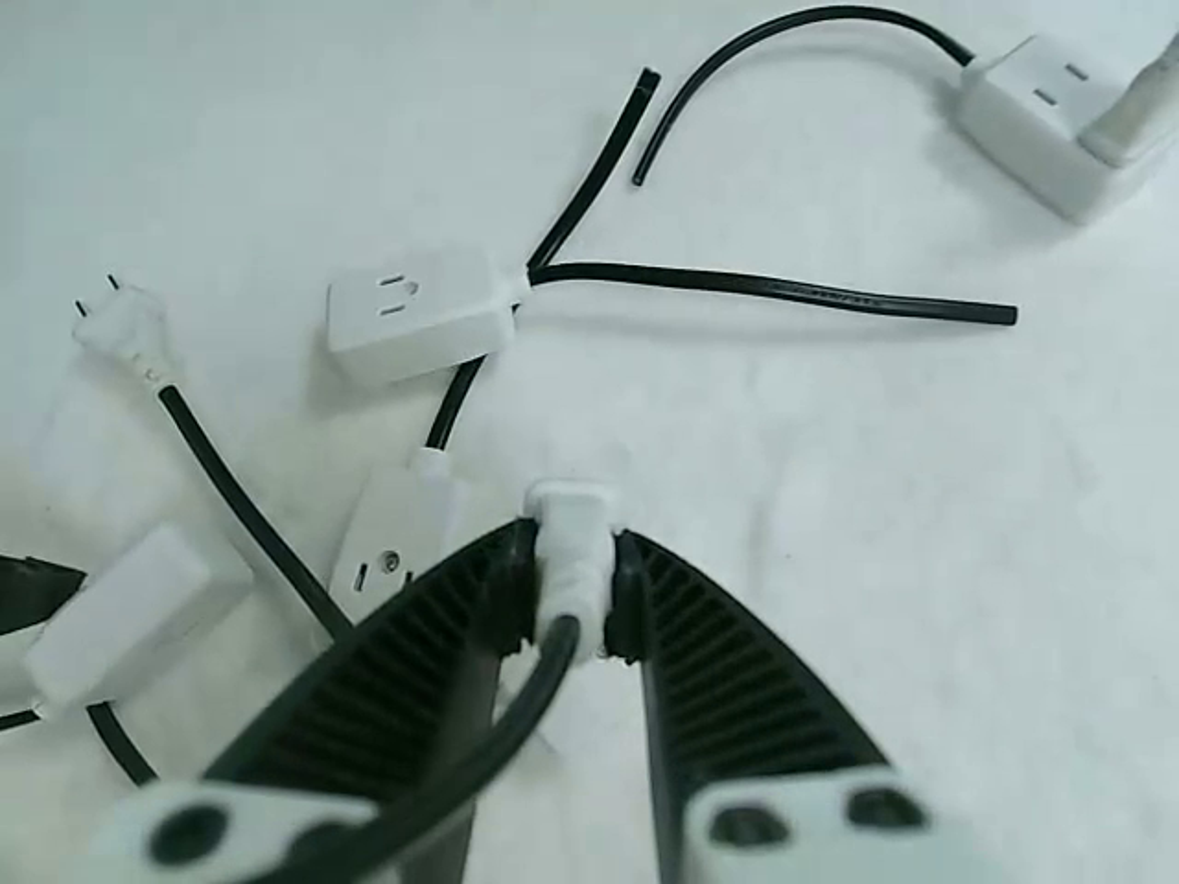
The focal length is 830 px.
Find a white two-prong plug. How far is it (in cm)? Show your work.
Position in the image: (570, 518)
Endpoints: (538, 571), (612, 571)
Size in pixels = 612 - 538 = 74 px
True size ≈ 1.1 cm
Depth = focal length · true size / size in pixels = 830 · 1.1 / 74 = 12.3 cm
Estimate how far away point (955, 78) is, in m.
0.25
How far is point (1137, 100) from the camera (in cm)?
19.7
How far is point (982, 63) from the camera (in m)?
0.23
